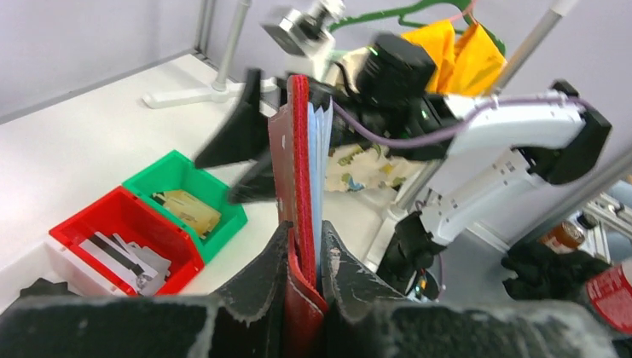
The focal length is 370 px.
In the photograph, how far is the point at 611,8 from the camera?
2.075 ft

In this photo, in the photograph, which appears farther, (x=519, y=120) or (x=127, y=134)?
(x=127, y=134)

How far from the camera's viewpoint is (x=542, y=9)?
67.0cm

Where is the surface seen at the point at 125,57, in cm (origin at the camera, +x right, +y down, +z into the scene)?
(-44.9, -28.6, 85.8)

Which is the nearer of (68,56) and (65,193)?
(65,193)

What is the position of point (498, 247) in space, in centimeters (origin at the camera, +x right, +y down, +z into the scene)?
(45.7, 17.2, 92.5)

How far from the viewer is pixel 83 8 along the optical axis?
0.70m

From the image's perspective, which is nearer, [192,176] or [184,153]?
[192,176]

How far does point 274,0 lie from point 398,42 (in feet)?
2.18

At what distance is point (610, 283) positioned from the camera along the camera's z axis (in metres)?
0.66

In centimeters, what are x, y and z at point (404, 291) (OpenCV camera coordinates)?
(17.2, 21.8, 71.7)

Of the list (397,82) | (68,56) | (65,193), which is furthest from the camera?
(68,56)

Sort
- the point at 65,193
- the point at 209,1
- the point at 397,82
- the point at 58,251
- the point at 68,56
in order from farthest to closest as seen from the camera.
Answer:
the point at 209,1 → the point at 68,56 → the point at 65,193 → the point at 58,251 → the point at 397,82

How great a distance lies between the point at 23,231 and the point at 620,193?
183.9 cm

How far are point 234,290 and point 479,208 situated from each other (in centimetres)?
58.2

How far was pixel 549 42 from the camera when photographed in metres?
0.69

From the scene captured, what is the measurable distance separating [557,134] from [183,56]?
0.89 metres

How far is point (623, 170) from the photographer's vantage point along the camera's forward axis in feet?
2.42

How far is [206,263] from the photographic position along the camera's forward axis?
0.59 metres

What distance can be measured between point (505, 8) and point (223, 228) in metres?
0.66

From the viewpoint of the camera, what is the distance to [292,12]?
325mm

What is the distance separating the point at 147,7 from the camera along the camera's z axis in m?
0.83

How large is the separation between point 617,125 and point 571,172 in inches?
12.26
